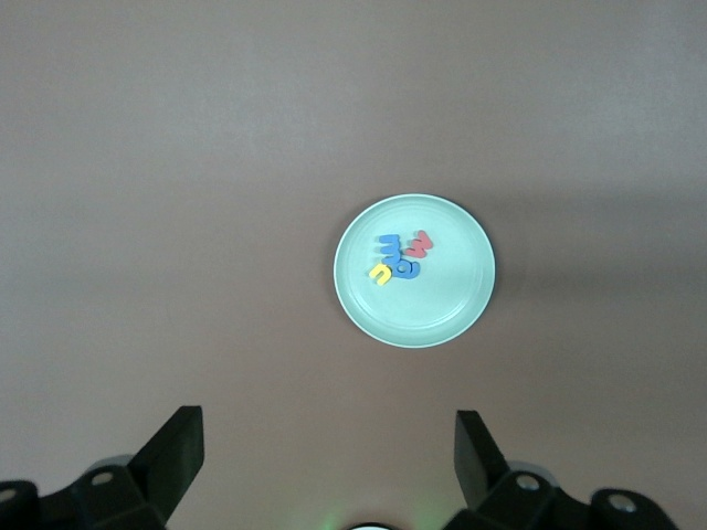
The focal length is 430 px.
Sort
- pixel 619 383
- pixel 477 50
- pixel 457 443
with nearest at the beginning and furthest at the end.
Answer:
pixel 457 443
pixel 477 50
pixel 619 383

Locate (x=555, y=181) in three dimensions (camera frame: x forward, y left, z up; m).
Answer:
(0.514, -0.239, 0.106)

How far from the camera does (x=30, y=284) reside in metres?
0.611

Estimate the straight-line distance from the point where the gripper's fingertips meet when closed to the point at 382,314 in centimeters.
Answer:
40.8

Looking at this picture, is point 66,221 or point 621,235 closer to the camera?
point 621,235

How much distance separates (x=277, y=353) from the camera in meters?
0.606

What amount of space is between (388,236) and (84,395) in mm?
528

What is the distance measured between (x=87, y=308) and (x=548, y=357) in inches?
25.59

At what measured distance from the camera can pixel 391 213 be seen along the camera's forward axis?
53.4 centimetres

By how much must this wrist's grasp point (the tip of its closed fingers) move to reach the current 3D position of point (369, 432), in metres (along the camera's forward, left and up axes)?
(0.463, -0.029, -0.177)

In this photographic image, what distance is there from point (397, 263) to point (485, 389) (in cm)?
22.0

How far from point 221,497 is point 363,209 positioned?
0.516 meters

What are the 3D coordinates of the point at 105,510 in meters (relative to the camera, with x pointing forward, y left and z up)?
(0.091, 0.054, -0.052)

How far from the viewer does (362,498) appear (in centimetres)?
65.9

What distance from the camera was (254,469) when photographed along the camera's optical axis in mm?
662

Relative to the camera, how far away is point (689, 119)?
48.4 cm

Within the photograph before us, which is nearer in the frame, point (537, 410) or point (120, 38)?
point (120, 38)

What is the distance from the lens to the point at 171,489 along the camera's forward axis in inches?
4.94

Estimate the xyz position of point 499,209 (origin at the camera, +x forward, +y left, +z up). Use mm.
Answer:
(528, -177, 75)

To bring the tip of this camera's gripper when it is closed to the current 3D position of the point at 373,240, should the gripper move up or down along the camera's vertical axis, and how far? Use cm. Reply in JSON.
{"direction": "up", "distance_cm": 10.0}

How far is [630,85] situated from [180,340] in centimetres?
65.7

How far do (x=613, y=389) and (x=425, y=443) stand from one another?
0.268 metres

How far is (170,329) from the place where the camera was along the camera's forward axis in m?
0.611

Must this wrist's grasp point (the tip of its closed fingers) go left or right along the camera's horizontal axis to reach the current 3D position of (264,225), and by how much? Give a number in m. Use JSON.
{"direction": "left", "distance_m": 0.110}

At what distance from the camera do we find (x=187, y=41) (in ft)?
1.664

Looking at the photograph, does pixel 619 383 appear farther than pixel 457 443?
Yes

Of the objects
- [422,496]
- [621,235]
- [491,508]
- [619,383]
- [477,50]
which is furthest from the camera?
[422,496]
